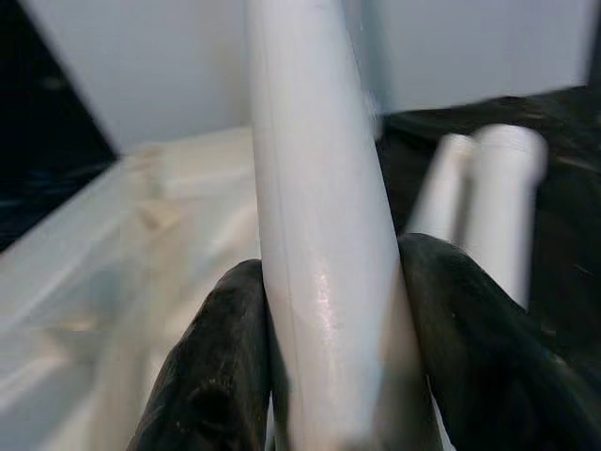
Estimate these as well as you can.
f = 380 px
Input: Compare the spot at pixel (x=310, y=19) with the spot at pixel (x=386, y=209): which one is closer to the camera?
Output: spot at pixel (x=386, y=209)
Input: Range to the spot at pixel (x=453, y=407) in cm? Round it. Just the number.
Output: 6
Input: Tell me if the spot at pixel (x=308, y=301) is nearer to the camera than 14 cm.
Output: yes
Input: Nearer to camera: the spot at pixel (x=421, y=339), or the spot at pixel (x=348, y=141)?
Output: spot at pixel (x=421, y=339)
Input: Has the spot at pixel (x=374, y=198) got more than 20 cm of space between it and the camera?
Output: no
Input: What is the Euclidean distance between the spot at pixel (x=386, y=209) and the spot at pixel (x=453, y=407) in cm? Round it. Just the number.
Output: 5
Input: Can you measure the spot at pixel (x=308, y=301) to the spot at pixel (x=348, y=141) in cm? Round it. Just the number.
Output: 4
